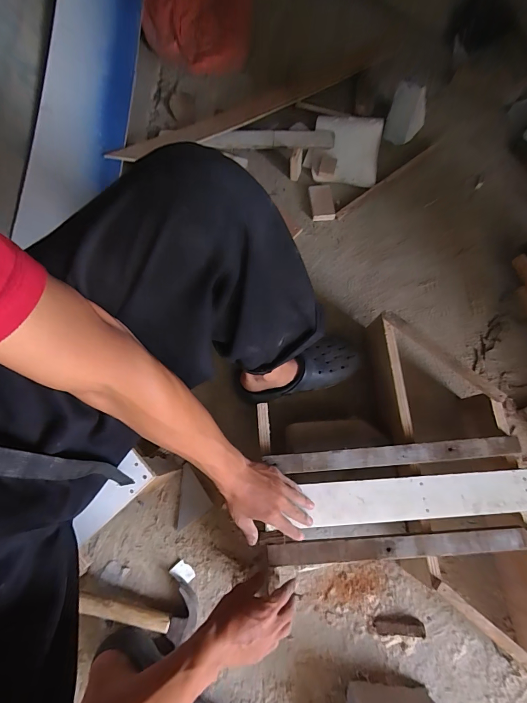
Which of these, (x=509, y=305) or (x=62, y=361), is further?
(x=509, y=305)

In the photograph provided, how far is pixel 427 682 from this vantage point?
1.895 feet

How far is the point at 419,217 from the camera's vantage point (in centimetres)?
87.6

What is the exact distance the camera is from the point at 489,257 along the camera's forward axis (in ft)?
2.810

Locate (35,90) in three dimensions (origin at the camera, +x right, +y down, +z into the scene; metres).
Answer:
(-0.602, -0.689, 0.867)

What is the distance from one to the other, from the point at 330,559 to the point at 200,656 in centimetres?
23.3

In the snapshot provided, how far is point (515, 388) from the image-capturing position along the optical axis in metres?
0.742

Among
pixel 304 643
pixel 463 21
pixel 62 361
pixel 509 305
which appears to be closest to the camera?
pixel 62 361

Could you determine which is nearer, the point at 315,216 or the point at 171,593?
the point at 171,593

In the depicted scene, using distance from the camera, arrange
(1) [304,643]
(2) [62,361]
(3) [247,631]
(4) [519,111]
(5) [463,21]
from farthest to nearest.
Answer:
(4) [519,111] → (5) [463,21] → (1) [304,643] → (3) [247,631] → (2) [62,361]

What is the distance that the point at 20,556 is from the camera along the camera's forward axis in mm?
319

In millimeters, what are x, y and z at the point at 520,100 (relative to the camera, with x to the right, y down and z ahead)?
(799, -780, 1019)

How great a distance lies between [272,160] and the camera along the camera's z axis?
89.7 centimetres

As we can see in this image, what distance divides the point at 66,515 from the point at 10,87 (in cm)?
107.4

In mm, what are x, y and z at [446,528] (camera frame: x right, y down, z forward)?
(303, 293, 543)

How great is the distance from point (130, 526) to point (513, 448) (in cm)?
71.8

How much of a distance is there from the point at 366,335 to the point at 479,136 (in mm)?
757

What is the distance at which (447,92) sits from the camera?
111.3 cm

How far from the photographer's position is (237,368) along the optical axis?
25.07 inches

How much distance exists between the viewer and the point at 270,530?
0.533 metres

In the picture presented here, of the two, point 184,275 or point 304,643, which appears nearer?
point 184,275

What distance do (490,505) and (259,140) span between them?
992 millimetres

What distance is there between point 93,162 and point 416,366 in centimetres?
94.9
